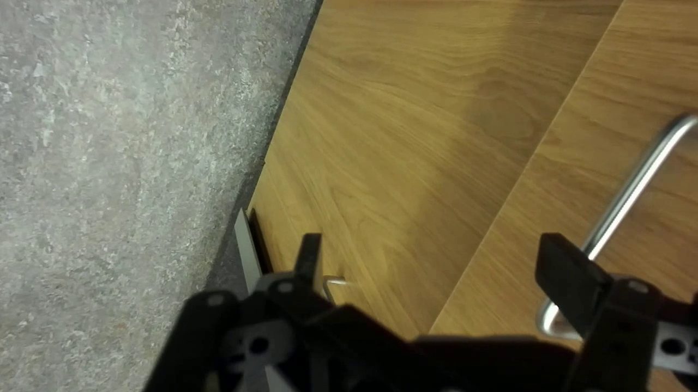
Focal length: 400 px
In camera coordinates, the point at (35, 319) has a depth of 87.6 centimetres.
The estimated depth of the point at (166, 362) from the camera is 8.7 centimetres.
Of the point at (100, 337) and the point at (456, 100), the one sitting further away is the point at (100, 337).
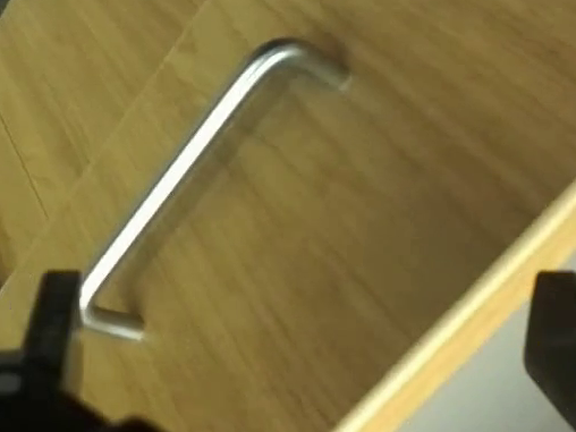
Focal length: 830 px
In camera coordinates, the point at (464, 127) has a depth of 22.3 centimetres.
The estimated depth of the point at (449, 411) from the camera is 51.6 centimetres.
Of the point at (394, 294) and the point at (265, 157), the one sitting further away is the point at (265, 157).
